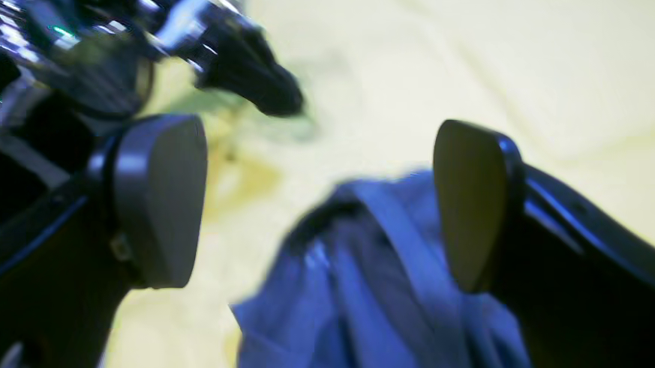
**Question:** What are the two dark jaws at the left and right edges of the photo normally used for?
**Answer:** Gripping and picking up objects

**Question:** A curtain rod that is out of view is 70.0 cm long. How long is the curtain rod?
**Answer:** 70.0 cm

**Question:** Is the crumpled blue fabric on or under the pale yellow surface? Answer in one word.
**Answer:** On

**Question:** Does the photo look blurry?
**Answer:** Yes, it is blurry

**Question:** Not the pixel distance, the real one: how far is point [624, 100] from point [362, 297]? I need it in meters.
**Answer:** 0.24m

